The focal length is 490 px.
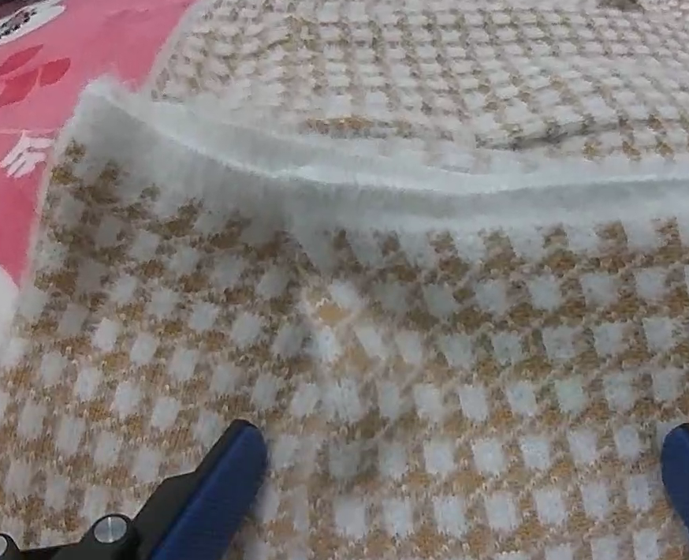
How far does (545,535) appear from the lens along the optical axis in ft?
0.281

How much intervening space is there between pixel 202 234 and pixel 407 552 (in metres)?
0.091

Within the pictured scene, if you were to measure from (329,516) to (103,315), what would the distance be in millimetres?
73

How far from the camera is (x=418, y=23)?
7.36 inches

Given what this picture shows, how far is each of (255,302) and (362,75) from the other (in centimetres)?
9.2

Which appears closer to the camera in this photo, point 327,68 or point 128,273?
point 128,273

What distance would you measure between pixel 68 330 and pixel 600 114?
169 mm

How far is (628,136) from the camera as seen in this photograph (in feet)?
0.431

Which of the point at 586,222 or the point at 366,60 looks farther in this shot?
the point at 366,60

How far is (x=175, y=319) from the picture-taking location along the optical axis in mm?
116

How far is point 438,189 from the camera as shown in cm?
11.5

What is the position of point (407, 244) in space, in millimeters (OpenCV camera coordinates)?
(15, -8, 116)

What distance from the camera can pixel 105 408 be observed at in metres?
0.105

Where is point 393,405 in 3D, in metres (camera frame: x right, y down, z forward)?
(0.010, 0.028, 0.104)

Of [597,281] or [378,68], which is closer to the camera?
[597,281]

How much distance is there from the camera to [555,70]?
16.3 centimetres

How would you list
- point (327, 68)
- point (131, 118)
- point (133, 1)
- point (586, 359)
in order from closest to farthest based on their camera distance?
point (586, 359)
point (131, 118)
point (327, 68)
point (133, 1)

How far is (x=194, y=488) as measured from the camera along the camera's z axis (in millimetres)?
84

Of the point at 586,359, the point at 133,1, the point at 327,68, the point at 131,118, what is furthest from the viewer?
the point at 133,1

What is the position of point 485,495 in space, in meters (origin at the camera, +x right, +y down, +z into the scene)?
(0.028, 0.046, 0.092)

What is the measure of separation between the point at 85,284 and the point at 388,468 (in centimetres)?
8.9

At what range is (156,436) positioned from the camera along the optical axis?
0.104 meters

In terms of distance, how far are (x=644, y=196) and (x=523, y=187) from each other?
0.032m
